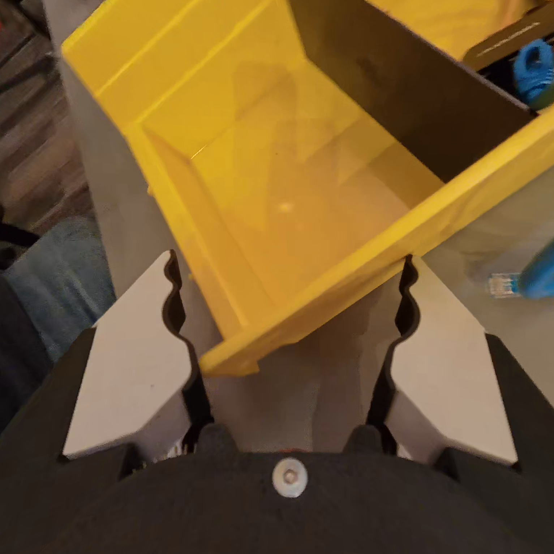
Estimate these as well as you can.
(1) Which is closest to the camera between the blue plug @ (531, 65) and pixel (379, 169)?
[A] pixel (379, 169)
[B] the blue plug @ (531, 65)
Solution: B
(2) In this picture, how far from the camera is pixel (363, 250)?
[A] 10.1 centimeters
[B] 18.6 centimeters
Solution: A
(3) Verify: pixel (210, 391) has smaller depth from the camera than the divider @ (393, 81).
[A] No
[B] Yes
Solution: A
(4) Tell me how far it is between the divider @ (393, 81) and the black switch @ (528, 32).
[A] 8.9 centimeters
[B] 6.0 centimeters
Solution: B
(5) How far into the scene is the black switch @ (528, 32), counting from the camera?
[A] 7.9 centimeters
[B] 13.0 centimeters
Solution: B
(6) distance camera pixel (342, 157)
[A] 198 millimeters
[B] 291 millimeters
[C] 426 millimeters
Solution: A
